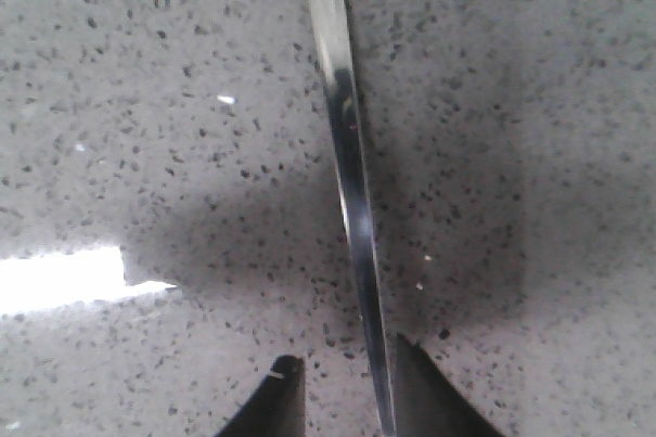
### gripper to the slim silver utensil handle at pixel column 336, row 29 move?? left right up down fwd back
Answer in mm. Reply in plain English.
5 mm left, 75 mm up and 48 mm forward, relative to the hand.

